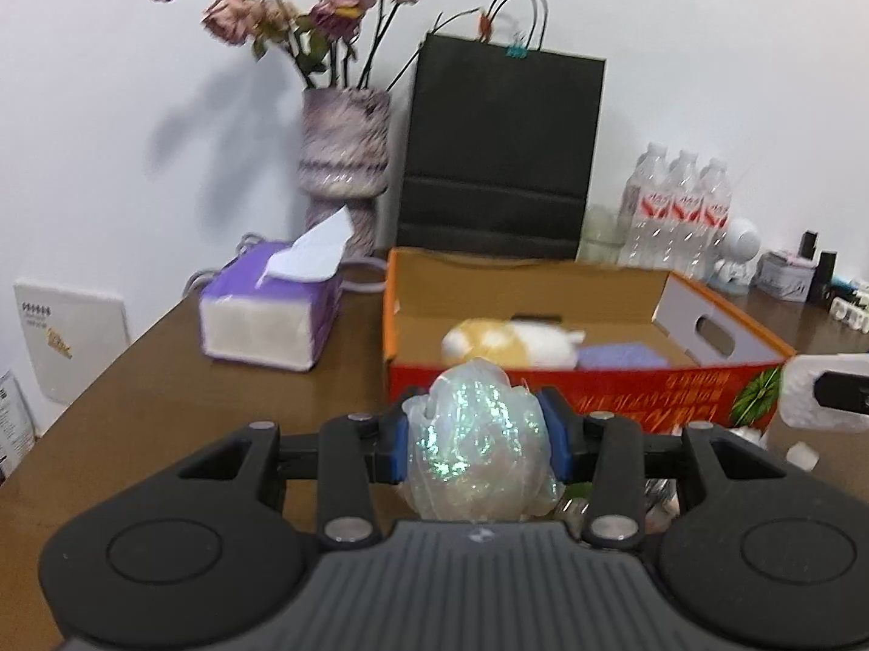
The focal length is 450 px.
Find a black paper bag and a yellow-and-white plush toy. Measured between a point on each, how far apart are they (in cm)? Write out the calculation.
Black paper bag: at (498, 168), depth ≈ 59.4 cm
Yellow-and-white plush toy: at (511, 343), depth ≈ 32.6 cm
Offset across the image ≈ 19.8 cm
Depth offset = 59.4 - 32.6 = 26.8 cm
Distance = √(offset across the image² + depth offset²) = √(19.8² + 26.8²) = 33.3 cm
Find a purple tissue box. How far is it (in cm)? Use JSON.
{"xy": [270, 311], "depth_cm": 32.4}
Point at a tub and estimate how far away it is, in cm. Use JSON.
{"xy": [800, 392], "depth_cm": 19.9}
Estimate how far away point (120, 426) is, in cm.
23.2
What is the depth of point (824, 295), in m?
0.722
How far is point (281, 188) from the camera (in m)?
0.679
